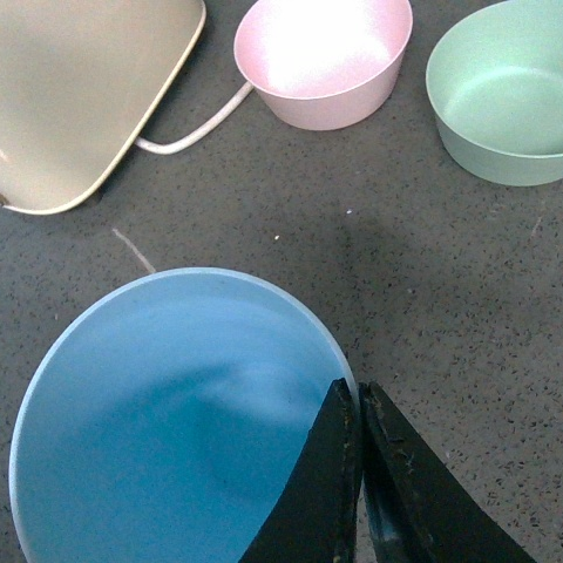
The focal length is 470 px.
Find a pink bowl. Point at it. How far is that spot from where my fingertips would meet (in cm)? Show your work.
Where the fingertips would meet: at (336, 391), depth ≈ 10.0 cm
Pink bowl: at (323, 53), depth ≈ 34.2 cm
Ahead = object depth - fingertip depth = 34.2 - 10.0 = 24.2 cm
Right of the fingertips ≈ 0.9 cm
Down from the fingertips ≈ -19.4 cm
Distance = sqrt(ahead^2 + right^2 + down^2) = sqrt(24.2^2 + 0.9^2 + (-19.4)^2) = 31.0 cm
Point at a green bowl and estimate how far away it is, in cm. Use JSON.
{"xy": [540, 89], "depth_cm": 29.8}
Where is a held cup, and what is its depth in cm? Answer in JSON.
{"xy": [158, 424], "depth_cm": 14.7}
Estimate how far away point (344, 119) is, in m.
0.303
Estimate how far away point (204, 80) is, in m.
0.361
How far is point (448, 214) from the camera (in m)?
0.283
